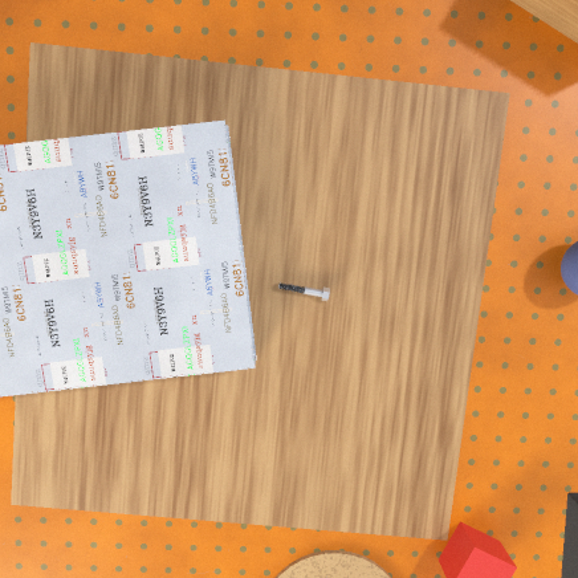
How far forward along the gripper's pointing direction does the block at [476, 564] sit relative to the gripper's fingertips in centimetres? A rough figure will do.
27

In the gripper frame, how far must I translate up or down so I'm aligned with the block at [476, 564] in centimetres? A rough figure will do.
down 18

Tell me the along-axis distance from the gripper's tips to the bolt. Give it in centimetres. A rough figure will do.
30

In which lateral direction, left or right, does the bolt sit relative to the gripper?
right

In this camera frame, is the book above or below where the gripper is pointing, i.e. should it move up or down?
up

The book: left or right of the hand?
left

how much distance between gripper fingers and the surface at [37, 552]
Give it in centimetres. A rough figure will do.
39

